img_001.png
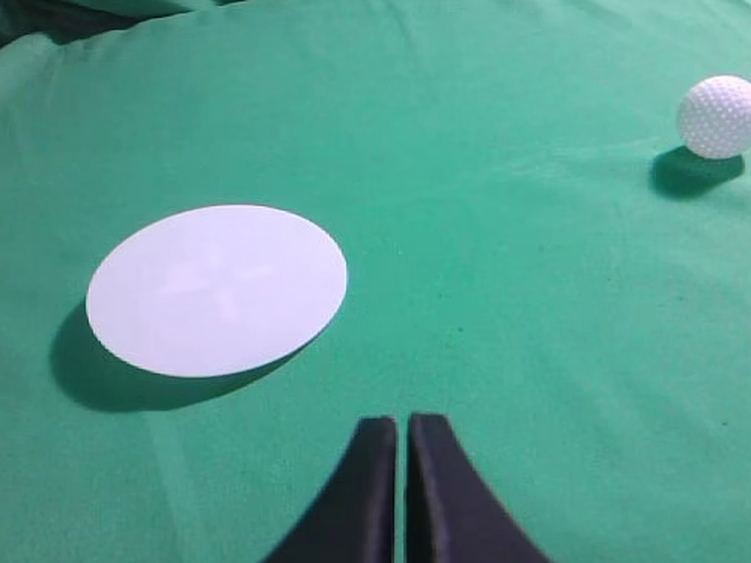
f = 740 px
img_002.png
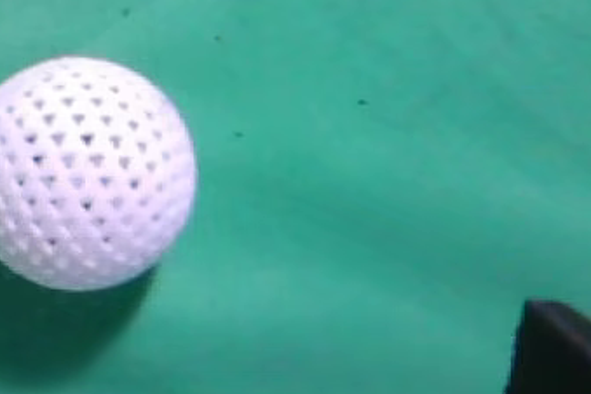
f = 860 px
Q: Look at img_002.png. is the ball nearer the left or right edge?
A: left
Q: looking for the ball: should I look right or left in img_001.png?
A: right
